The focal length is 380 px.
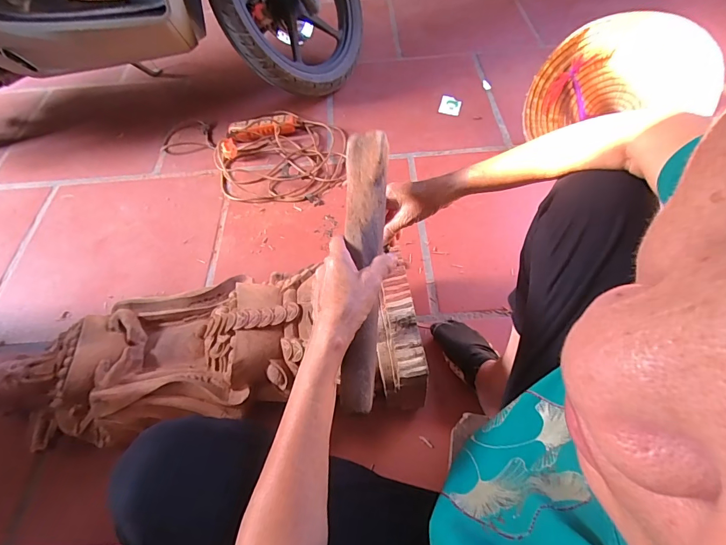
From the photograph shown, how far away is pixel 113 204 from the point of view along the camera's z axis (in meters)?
1.047

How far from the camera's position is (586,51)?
1.026 meters

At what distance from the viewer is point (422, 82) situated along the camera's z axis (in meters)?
1.269

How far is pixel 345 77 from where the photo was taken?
125.1 centimetres

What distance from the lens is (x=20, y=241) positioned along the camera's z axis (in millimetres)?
975

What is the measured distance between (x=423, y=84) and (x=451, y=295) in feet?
2.604

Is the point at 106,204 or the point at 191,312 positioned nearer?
the point at 191,312

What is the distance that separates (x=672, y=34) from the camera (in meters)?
0.964

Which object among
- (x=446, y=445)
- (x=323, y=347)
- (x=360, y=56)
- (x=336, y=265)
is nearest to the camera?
(x=323, y=347)

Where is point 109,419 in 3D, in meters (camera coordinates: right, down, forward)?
(-0.397, 0.231, 0.604)

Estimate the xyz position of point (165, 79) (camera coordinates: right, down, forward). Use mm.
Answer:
(-695, -681, 1347)

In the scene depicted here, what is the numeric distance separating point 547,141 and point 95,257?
1.017 m

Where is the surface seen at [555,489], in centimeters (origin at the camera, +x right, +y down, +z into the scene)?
(13.8, 15.6, 27.5)

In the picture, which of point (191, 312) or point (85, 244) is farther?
point (85, 244)

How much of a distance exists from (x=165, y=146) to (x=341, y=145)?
52.5 centimetres

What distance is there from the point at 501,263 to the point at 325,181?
19.92 inches

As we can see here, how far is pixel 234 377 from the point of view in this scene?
600 millimetres

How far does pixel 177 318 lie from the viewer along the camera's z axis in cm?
68.5

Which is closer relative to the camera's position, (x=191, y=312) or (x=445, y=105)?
(x=191, y=312)

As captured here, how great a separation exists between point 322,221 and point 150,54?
63.5cm

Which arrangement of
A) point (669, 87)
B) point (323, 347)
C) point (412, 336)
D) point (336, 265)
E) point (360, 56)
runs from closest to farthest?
point (323, 347) < point (336, 265) < point (412, 336) < point (669, 87) < point (360, 56)

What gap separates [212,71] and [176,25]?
395 millimetres

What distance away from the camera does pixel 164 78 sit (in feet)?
4.493
